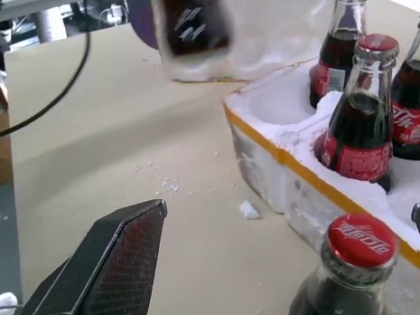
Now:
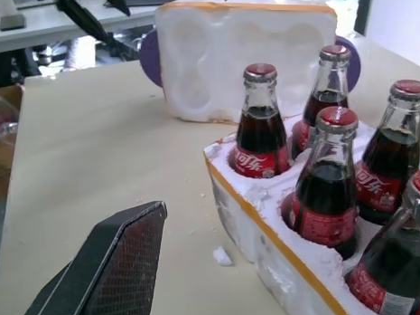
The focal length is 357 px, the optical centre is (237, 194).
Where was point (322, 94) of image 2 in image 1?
[339, 33]
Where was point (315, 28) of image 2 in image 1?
out of view
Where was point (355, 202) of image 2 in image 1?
[391, 135]
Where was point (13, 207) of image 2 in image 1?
[20, 185]
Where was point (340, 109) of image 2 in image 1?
[377, 36]
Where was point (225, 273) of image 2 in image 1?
[253, 227]
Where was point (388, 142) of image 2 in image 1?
[417, 73]
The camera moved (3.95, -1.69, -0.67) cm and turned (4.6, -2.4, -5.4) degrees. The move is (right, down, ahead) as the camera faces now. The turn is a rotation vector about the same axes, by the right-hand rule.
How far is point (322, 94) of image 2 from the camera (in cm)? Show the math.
In image 1: (339, 33)
Lens distortion: small
Without the rotation = (339, 33) rotated by (-4.6, 2.4, 5.4) degrees = (365, 75)
Shift in x = 365 − 322 = 43 px
Pixels from centre = 365 − 237 = 128 px
Depth = (focal length × move right − pixels from centre × move ahead) / shift = (357 × 3.95 − 128 × (-0.67)) / 43 = (1410.15 − (-85.76)) / 43 = 1495.91 / 43 = 34.8 cm
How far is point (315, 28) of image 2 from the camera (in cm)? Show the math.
In image 1: out of view, so can't triangulate
Depth ≈ 45.9 cm
